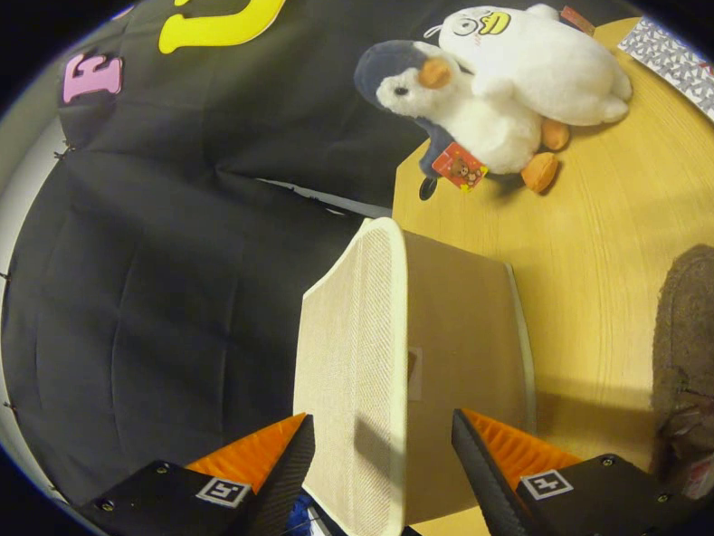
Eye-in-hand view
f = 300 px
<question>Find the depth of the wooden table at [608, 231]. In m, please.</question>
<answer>Approximately 0.180m.</answer>
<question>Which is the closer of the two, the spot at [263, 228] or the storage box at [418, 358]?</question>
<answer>Pretty sure it's the storage box at [418, 358].</answer>
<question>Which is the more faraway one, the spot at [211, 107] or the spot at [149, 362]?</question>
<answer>The spot at [149, 362] is further.</answer>
